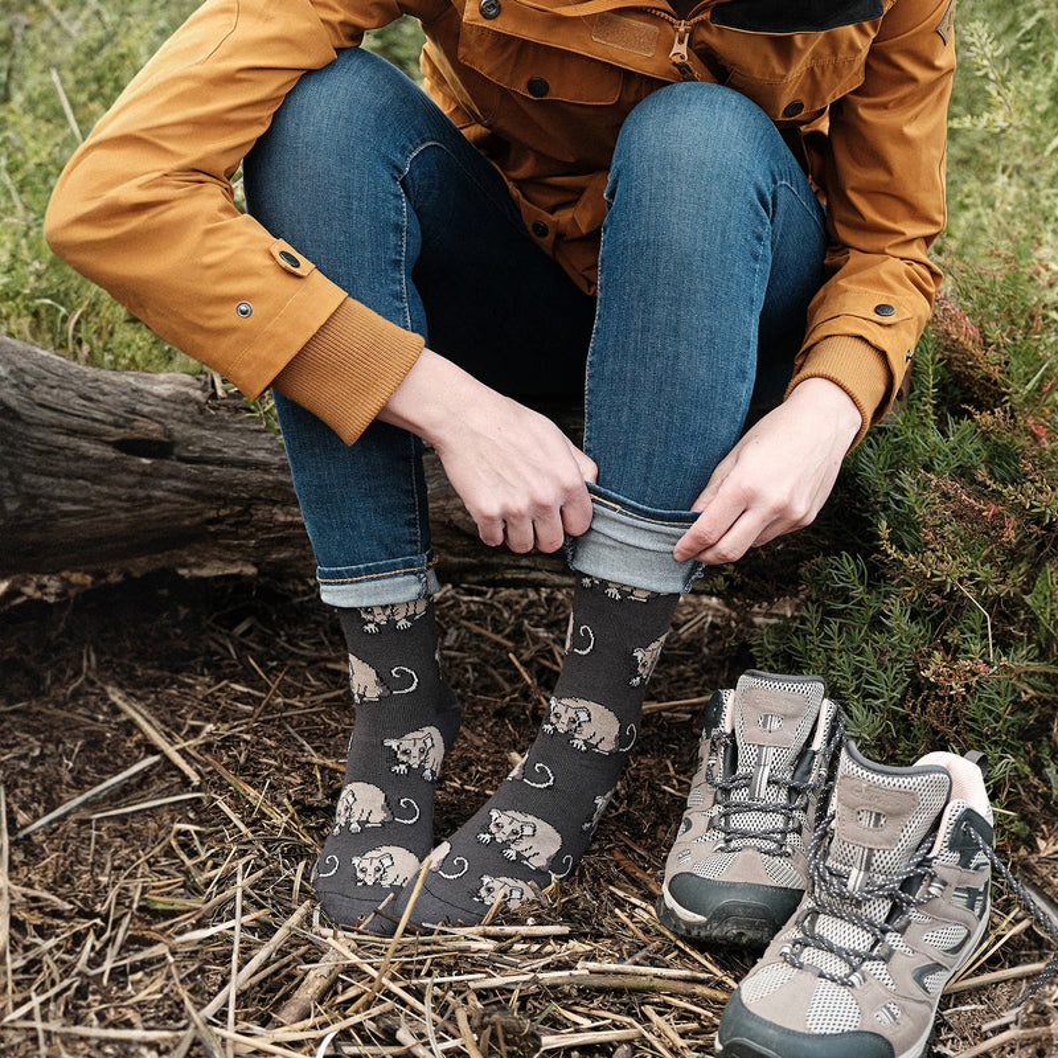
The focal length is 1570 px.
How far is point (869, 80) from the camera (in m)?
1.241
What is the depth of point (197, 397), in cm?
141.9
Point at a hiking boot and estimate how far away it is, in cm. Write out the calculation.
Position in the image: (750, 811)
Edges: (713, 940), (790, 676)
Span in the image = √((790 − 713)² + (940 − 676)²) = 275 px
Physical span ≈ 20.8 cm
Distance = focal length × physical span / span in the image = 1570 × 20.8 / 275 = 118.7 cm
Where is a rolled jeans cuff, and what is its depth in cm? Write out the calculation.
Position in the image: (634, 545)
Edges: (568, 537), (702, 568)
Span in the image = √((702 − 568)² + (568 − 537)²) = 138 px
Physical span ≈ 10.0 cm
Distance = focal length × physical span / span in the image = 1570 × 10.0 / 138 = 113.8 cm
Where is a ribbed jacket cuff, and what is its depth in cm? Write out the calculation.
Position in the image: (349, 368)
Edges: (304, 407), (400, 327)
Span in the image = √((400 − 304)² + (407 − 327)²) = 125 px
Physical span ≈ 8.7 cm
Distance = focal length × physical span / span in the image = 1570 × 8.7 / 125 = 109.3 cm
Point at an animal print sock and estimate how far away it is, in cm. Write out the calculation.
Position in the image: (556, 762)
Edges: (466, 923), (653, 595)
Span in the image = √((653 − 466)² + (923 − 595)²) = 378 px
Physical span ≈ 28.7 cm
Distance = focal length × physical span / span in the image = 1570 × 28.7 / 378 = 119.2 cm
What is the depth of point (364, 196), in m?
1.150
